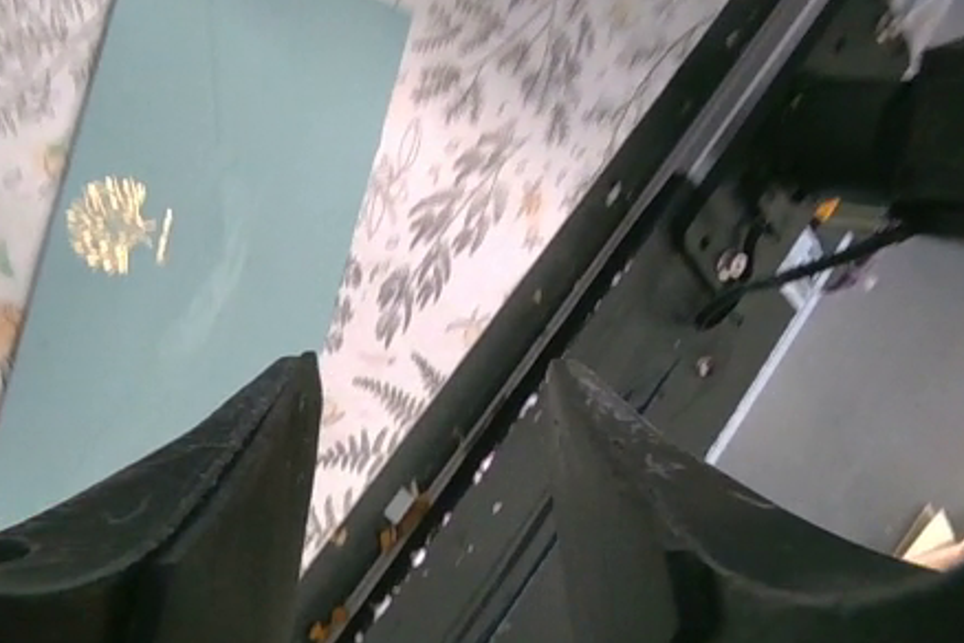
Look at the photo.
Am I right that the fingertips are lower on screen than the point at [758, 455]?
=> No.
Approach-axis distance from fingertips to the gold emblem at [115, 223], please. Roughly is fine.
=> 0.13 metres or so.
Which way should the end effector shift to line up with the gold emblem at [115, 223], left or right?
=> Easy: left.
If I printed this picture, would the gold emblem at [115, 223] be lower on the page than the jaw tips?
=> No.
